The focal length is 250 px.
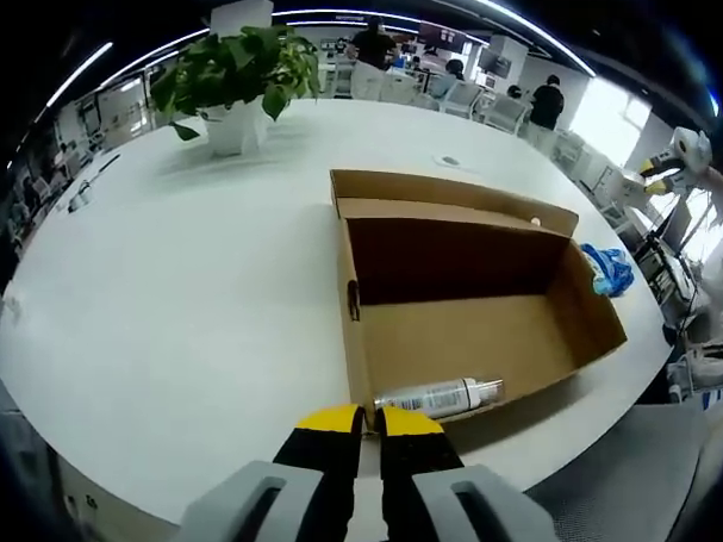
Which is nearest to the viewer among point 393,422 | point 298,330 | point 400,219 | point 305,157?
point 393,422

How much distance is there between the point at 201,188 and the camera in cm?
37.1

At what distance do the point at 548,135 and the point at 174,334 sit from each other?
4069 mm

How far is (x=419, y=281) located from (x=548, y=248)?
0.577 ft

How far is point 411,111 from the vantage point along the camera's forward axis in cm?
81.4

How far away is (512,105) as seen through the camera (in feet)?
7.057

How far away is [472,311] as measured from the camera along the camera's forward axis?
0.846ft

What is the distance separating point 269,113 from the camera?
0.354 meters

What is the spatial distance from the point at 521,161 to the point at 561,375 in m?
0.746

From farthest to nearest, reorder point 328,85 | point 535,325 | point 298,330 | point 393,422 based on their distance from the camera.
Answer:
point 328,85 > point 535,325 > point 298,330 > point 393,422

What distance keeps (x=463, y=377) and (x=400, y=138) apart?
569 mm

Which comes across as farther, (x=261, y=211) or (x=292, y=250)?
(x=261, y=211)

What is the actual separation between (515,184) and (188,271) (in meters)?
0.683

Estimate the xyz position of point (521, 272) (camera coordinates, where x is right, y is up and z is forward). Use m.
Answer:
(0.201, 0.002, 0.272)

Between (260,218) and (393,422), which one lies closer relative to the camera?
(393,422)

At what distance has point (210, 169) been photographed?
0.415 meters

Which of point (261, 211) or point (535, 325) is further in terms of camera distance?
point (261, 211)

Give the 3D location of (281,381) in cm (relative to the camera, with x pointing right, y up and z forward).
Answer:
(-7.0, -9.4, 19.4)

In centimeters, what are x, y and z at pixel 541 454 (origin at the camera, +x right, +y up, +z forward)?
(18.4, -18.4, 15.3)

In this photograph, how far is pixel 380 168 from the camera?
1.463 ft

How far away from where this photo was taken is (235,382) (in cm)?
18.7

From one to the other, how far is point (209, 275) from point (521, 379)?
1.205 ft

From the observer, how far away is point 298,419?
0.175 m
